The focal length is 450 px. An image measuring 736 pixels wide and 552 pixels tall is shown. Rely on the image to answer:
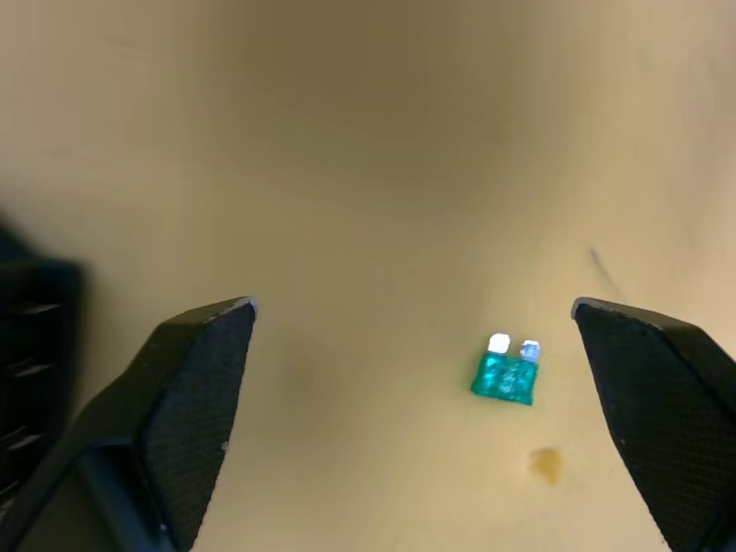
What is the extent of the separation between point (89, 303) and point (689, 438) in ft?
0.38

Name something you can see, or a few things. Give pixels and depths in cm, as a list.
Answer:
- green fuse (504,374): 12.0 cm

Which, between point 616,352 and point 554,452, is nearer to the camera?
point 616,352

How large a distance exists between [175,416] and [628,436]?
0.245ft

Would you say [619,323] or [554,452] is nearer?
[619,323]

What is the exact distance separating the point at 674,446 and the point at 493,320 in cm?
5.4

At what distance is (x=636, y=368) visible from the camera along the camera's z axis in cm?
7.7

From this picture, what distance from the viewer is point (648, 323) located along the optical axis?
2.99 inches

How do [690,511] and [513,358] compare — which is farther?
[513,358]

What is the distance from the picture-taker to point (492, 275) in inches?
4.59

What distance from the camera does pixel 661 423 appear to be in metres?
0.07

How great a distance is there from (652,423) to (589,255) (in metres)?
0.06

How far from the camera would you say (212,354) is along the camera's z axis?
75 mm

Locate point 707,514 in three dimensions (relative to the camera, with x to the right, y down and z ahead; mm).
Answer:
(47, 33, 61)

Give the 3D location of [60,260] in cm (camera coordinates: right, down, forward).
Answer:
(-6.8, -0.3, 9.9)

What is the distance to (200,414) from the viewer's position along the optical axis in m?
0.07

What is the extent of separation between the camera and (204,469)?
72 millimetres

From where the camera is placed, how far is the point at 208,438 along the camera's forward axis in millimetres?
73
